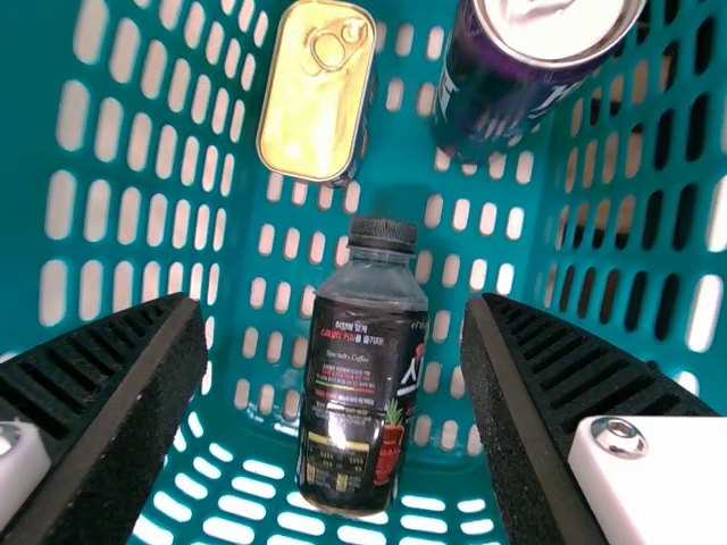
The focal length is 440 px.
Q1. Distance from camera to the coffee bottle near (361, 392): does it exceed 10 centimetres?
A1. Yep.

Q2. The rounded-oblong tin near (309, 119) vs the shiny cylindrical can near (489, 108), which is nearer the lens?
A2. The shiny cylindrical can.

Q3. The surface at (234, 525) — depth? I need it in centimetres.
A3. Around 23.1 centimetres.

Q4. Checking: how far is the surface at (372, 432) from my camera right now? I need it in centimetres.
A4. Around 23.3 centimetres.

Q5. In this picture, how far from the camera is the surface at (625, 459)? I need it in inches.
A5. Around 2.4 inches.

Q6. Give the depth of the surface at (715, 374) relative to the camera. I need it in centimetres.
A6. Around 13.9 centimetres.

